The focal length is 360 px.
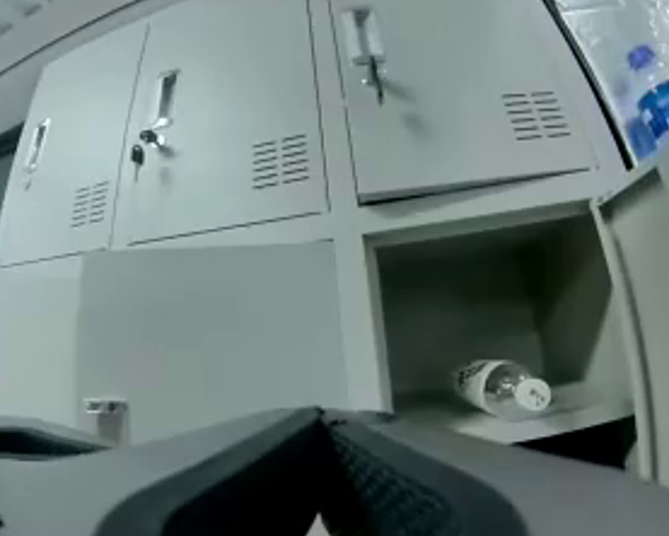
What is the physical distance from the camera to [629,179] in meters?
0.266

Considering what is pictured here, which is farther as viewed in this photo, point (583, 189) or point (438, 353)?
point (438, 353)

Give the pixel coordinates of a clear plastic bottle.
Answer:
[505, 392]

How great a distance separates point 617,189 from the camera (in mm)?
285

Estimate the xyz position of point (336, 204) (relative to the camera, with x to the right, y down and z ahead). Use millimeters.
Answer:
(3, -67, 377)

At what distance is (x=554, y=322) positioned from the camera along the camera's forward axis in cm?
58.9

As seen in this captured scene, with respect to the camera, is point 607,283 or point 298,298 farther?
point 607,283

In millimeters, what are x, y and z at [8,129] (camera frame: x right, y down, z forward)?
(-1983, -800, 1649)

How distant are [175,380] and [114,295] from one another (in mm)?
100

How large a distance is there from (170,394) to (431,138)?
354mm

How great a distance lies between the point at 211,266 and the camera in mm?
342

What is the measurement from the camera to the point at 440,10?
0.390 meters

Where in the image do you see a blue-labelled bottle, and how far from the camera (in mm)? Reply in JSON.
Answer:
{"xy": [650, 97], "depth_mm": 276}

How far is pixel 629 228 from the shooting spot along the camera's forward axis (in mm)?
292

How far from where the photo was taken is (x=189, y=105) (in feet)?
1.472

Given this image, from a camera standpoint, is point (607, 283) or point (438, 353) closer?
point (607, 283)

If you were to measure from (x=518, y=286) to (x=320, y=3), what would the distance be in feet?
2.080

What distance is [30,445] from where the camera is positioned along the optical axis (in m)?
0.158

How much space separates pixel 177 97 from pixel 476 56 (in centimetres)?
40.3
